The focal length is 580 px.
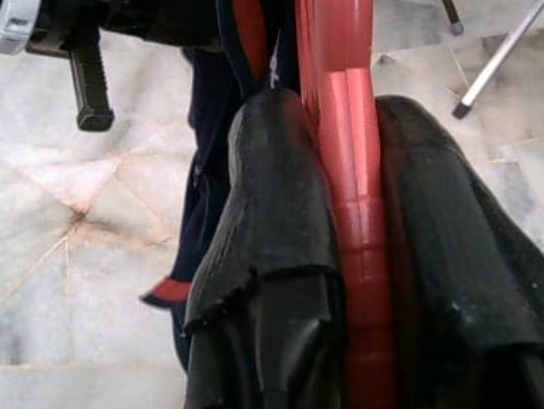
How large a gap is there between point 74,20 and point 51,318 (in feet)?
2.451

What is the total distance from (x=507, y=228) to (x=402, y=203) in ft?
0.041

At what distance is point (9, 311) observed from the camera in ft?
2.888

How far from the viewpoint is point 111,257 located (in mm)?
937

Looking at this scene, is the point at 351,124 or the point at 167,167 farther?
the point at 167,167

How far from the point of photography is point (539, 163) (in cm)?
107.7

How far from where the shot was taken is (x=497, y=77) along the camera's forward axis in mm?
1210

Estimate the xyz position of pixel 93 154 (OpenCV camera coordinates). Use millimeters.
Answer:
(-325, -92, 1052)

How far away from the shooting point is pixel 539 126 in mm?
1133

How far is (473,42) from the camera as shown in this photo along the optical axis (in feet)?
4.166

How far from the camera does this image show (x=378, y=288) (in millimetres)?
69

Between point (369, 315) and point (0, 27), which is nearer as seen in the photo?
point (369, 315)

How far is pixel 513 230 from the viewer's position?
0.220 ft

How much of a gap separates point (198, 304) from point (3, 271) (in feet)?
3.101

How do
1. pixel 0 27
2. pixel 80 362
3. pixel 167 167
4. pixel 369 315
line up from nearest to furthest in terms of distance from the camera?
pixel 369 315
pixel 0 27
pixel 80 362
pixel 167 167

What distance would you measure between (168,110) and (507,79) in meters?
0.721

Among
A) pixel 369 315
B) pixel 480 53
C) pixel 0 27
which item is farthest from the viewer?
pixel 480 53

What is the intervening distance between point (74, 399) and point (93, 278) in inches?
7.29

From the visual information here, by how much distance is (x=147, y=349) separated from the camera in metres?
0.859

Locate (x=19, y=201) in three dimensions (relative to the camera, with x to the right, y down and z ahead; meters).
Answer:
(-0.430, -0.006, 0.987)

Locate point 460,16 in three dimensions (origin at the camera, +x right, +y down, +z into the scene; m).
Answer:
(0.447, -0.444, 1.318)

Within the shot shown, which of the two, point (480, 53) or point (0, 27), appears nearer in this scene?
point (0, 27)

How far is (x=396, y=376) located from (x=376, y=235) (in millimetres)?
17
